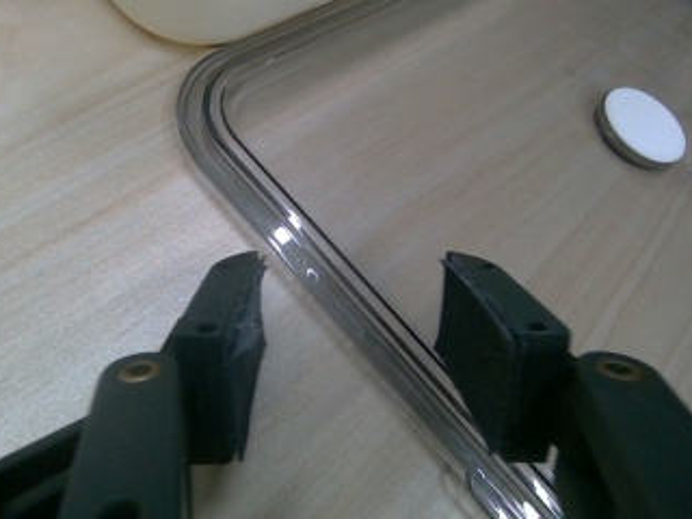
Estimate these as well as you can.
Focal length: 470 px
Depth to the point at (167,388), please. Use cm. 6 cm
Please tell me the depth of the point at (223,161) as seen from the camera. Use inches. 5 in
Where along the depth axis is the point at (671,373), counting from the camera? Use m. 0.15 m
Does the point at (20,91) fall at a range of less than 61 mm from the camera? No
